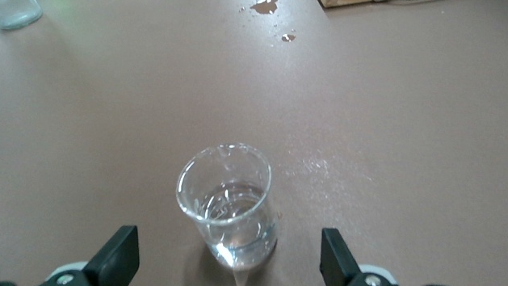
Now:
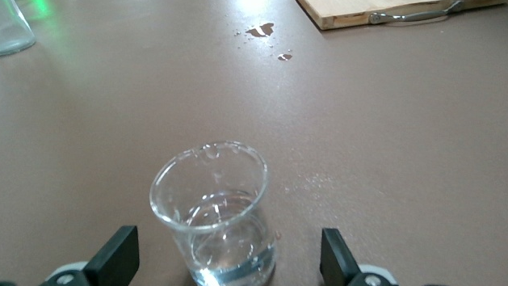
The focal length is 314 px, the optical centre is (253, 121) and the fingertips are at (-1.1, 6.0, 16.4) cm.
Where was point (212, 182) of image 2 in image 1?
[223, 174]
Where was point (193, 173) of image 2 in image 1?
[208, 167]
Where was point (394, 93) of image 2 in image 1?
[391, 80]
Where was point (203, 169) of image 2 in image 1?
[217, 164]
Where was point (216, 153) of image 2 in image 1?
[228, 153]
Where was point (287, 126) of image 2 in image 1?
[289, 113]
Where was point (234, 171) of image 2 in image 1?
[243, 165]
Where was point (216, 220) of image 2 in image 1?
[227, 205]
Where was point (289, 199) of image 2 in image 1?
[289, 182]
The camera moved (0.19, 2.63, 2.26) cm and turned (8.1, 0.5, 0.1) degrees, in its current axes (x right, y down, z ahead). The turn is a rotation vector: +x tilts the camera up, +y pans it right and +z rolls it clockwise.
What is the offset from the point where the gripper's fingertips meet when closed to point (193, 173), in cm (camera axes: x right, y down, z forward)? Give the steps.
In image 1: (208, 167)
Lens distortion: small
Corrected for the turn = (208, 167) rotated by (-8.1, -0.5, -0.1) degrees = (204, 214)
Parallax in y = 214 − 173 = 41 px
Pixels from centre = 214 − 121 = 93 px
Depth = (focal length × move down − pixels from centre × move ahead) / parallax = (314 × 2.63 − 93 × 2.26) / 41 = (825.82 − 210.18) / 41 = 615.64 / 41 = 15.0 cm
Right of the camera = (x − centre x) × depth / focal length = (193 − 253) × 15.0 / 314 = -2.9 cm
Down from the camera = (y − centre y) × depth / focal length = (173 − 121) × 15.0 / 314 = 2.5 cm
From the fingertips = (right, down, depth) − fingertips = (-2.9, 2.5, 15.0) − (-1.1, 6.0, 16.4) = (-1.8, -3.5, -1.4) cm
Between the fingers? no
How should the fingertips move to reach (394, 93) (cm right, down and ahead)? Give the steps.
In image 1: (391, 80)
Lens distortion: small
Corrected for the turn = (391, 80) rotated by (-8.1, -0.5, -0.1) degrees = (387, 124)
Parallax in y = 124 − 93 = 31 px
Pixels from centre = 124 − 121 = 3 px
Depth = (focal length × move down − pixels from centre × move ahead) / parallax = (314 × 2.63 − 3 × 2.26) / 31 = (825.82 − 6.78) / 31 = 819.04 / 31 = 26.4 cm
Right of the camera ≈ 12.0 cm
Down from the camera ≈ -2.3 cm
From the fingertips = (right, down, depth) − fingertips = (12.0, -2.3, 26.4) − (-1.1, 6.0, 16.4) = (13.1, -8.3, 10.0) cm
Between the fingers? no
